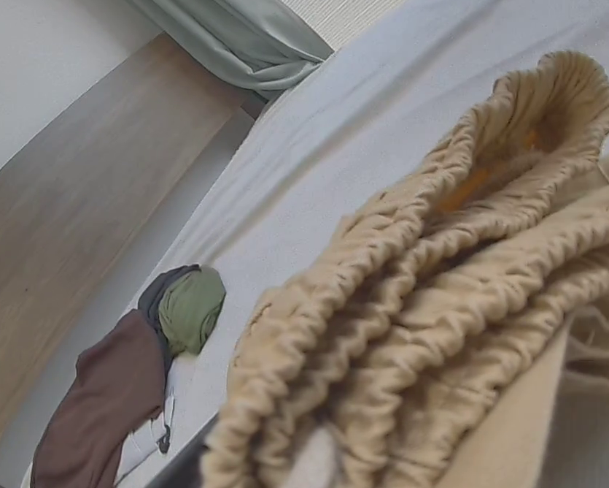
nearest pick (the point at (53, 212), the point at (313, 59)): the point at (53, 212)
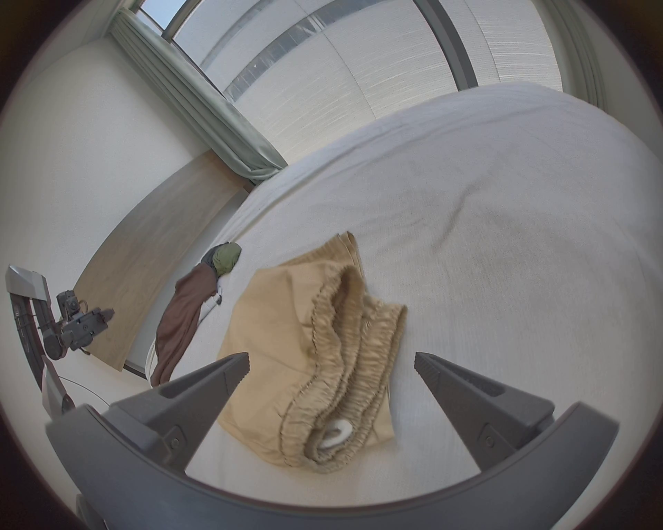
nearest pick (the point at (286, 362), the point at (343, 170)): the point at (286, 362)
